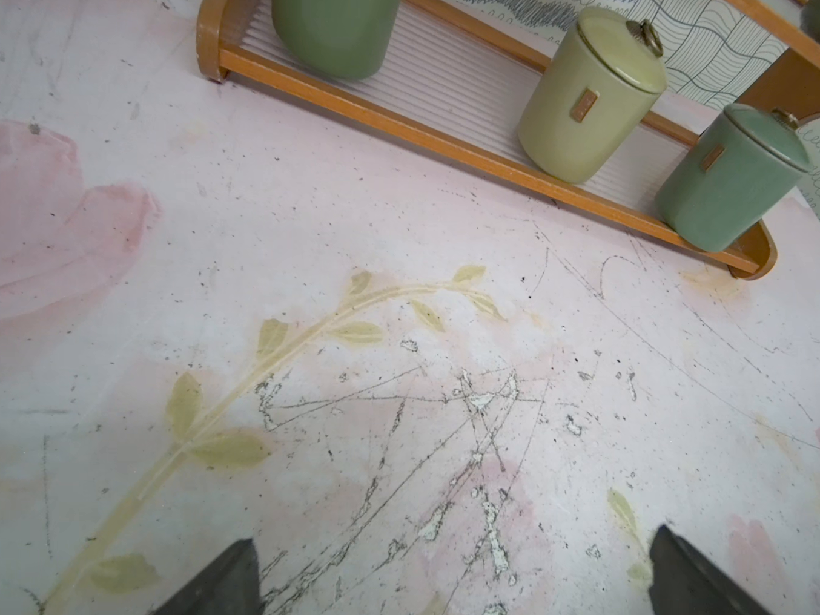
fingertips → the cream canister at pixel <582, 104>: 0.288 m.
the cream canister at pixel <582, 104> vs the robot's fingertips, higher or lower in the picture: Higher.
